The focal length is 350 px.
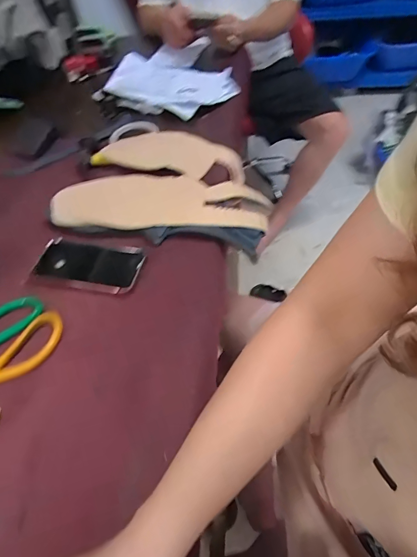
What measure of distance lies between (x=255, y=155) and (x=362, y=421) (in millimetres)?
1421

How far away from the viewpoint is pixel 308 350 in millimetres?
259

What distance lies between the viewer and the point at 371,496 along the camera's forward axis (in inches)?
12.39

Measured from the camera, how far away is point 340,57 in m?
1.989

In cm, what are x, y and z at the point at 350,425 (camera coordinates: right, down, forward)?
(14.7, 15.2, 36.3)

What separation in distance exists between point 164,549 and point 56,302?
1.032ft

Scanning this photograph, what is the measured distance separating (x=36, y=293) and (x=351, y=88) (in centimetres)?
221.9

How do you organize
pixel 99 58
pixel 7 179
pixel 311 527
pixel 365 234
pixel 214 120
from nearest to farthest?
1. pixel 365 234
2. pixel 311 527
3. pixel 7 179
4. pixel 214 120
5. pixel 99 58

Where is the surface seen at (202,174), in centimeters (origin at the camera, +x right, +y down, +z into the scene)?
(-1.0, -18.2, 61.4)

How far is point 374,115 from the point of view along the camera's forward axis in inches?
83.92

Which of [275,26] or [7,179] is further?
[275,26]

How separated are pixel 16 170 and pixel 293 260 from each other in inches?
39.43

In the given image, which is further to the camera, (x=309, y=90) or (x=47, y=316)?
(x=309, y=90)

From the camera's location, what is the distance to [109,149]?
652mm

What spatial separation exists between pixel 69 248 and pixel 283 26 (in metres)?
1.047

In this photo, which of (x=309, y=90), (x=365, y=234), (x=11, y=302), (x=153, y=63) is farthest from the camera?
(x=309, y=90)

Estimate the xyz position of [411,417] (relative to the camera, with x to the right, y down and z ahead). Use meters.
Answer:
(0.170, 0.117, 0.294)

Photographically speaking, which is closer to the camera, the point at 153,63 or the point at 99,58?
the point at 153,63

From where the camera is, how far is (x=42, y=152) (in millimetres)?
673

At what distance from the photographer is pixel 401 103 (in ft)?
5.031

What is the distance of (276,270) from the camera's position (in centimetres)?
135.8

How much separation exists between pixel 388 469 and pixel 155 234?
383 mm

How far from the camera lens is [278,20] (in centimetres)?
108.2
